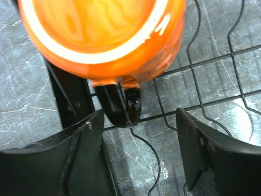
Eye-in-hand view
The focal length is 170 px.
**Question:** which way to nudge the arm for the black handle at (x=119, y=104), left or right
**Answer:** left

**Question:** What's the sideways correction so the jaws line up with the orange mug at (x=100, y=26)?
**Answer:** left 1.7 cm

